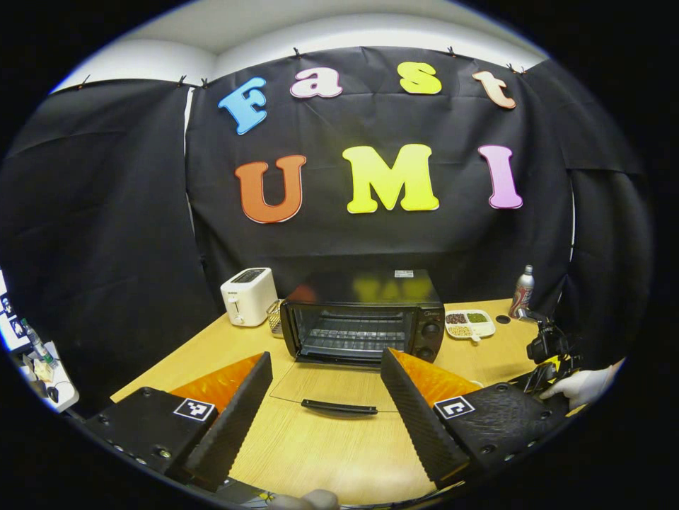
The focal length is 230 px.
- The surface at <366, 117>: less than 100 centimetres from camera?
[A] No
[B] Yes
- B
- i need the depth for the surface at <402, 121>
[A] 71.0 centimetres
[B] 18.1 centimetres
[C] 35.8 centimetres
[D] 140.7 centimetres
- A
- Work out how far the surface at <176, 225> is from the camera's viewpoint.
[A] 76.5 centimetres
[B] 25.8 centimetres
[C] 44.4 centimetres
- A
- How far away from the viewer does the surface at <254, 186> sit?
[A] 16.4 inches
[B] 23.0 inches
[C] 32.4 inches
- C
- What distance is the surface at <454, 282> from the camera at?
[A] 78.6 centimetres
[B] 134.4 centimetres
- A
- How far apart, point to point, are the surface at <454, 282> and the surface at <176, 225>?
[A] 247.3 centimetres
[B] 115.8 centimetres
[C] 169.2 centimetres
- B
